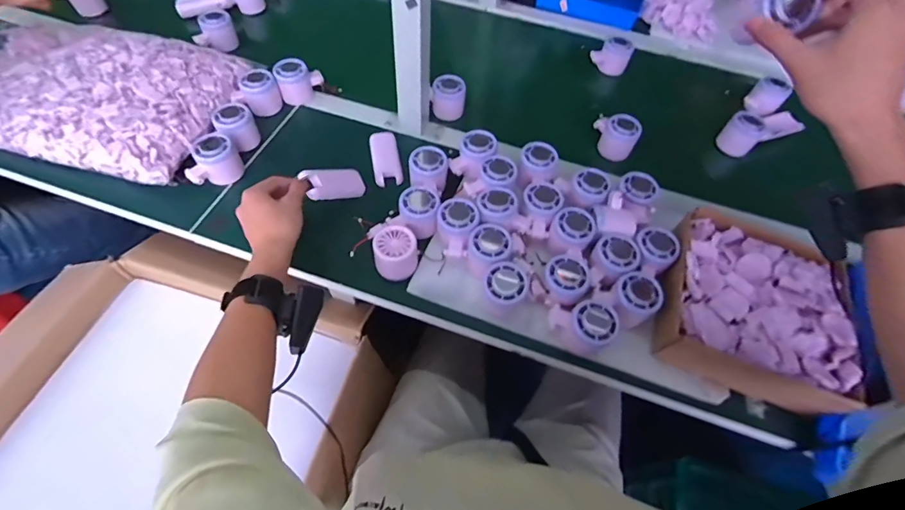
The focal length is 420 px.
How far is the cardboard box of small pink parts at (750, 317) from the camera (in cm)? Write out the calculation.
Edge pixels: (664, 282), (863, 360)
Physical span ≈ 26.4 cm
Apparent span = √((863 − 664)² + (360 − 282)²) = 214 px
Depth = focal length × physical span / apparent span = 420 × 26.4 / 214 = 51.8 cm
